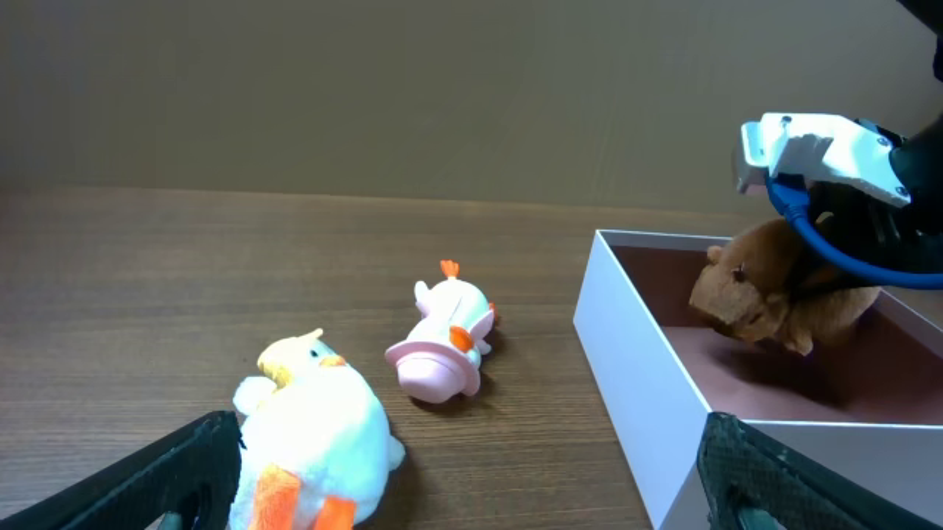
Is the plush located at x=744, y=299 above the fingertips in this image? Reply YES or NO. YES
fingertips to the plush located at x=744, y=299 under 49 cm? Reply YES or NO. YES
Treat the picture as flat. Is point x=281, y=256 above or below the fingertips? above
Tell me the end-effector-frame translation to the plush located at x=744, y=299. right: 18.9 cm / down: 9.4 cm / forward: 21.6 cm
